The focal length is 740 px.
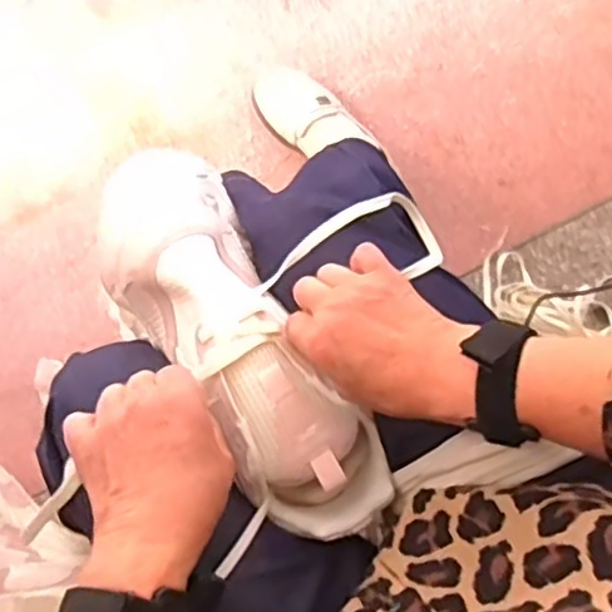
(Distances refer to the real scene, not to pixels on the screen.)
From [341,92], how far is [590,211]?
36.2 cm

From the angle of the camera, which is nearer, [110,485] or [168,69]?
[110,485]

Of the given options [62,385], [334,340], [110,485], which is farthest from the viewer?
[62,385]

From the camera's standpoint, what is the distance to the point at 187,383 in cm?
40.0

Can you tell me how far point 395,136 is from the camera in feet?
3.163

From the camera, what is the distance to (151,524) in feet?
1.142

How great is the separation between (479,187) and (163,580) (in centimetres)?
73.9

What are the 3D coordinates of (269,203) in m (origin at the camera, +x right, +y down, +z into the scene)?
(-0.027, -0.075, 0.536)

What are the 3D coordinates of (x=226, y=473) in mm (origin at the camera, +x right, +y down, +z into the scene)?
(-41, 86, 390)

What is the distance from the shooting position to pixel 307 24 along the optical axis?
0.984 metres

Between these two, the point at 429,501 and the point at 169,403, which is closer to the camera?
the point at 169,403

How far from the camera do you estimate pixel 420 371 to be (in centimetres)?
39.3

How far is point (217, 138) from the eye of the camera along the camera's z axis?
96.2 cm

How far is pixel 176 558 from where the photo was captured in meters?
0.343

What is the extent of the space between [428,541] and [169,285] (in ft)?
0.714

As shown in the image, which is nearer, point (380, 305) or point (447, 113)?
point (380, 305)

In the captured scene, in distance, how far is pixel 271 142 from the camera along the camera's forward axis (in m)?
0.953

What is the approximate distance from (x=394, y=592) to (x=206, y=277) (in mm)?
217

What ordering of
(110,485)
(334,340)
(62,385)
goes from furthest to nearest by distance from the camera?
(62,385) → (334,340) → (110,485)

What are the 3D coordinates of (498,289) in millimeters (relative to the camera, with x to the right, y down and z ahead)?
(242, -22, 921)

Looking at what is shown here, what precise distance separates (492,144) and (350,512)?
623 mm

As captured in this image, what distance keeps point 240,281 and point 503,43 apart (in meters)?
0.668

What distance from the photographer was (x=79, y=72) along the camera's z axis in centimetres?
97.4
